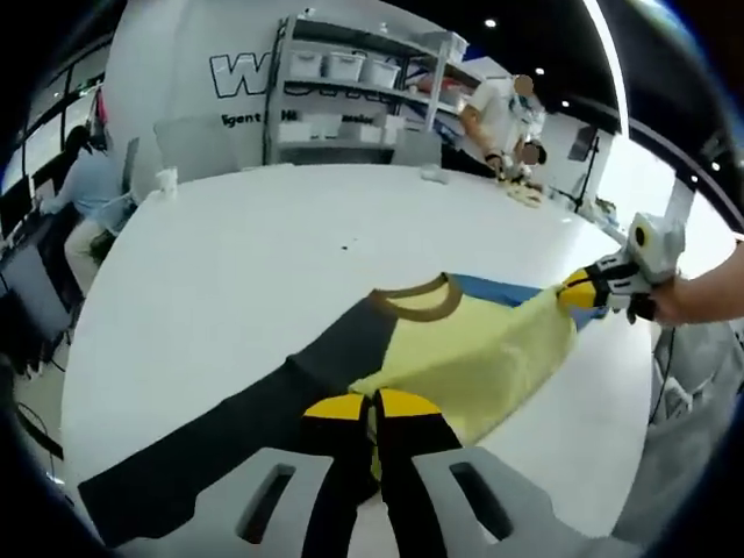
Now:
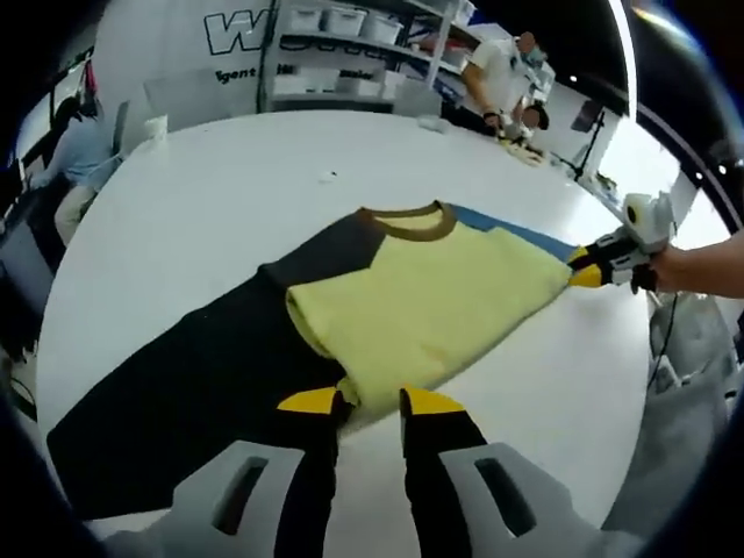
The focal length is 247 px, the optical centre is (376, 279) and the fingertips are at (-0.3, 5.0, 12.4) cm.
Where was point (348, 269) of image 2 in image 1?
[366, 358]
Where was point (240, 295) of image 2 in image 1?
[272, 384]
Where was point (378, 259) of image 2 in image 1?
[392, 346]
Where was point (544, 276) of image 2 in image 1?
[550, 337]
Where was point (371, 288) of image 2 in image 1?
[388, 378]
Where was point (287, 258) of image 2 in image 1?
[311, 348]
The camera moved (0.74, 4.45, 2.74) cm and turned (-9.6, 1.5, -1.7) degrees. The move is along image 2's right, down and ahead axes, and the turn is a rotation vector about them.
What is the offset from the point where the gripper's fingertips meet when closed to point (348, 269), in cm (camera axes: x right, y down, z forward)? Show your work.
In image 1: (366, 358)
Lens distortion: too large to triangulate
Depth ≈ 21.4 cm
Right of the camera = (x − centre x) × depth / focal length = (348 − 376) × 21.4 / 247 = -2.4 cm
Down from the camera = (y − centre y) × depth / focal length = (269 − 279) × 21.4 / 247 = -0.9 cm
From the fingertips = (right, down, depth) − fingertips = (-2.4, -0.9, 21.4) − (-0.3, 5.0, 12.4) = (-2.1, -5.9, 9.0) cm
Would the fingertips close on that exact spot? no
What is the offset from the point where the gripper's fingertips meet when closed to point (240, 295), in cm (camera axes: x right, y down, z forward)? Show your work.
In image 1: (272, 384)
Lens distortion: too large to triangulate
Depth ≈ 17.3 cm
Right of the camera ≈ -10.8 cm
Down from the camera ≈ 1.3 cm
From the fingertips = (right, down, depth) − fingertips = (-10.8, 1.3, 17.3) − (-0.3, 5.0, 12.4) = (-10.5, -3.7, 4.9) cm
Would the fingertips close on that exact spot? no
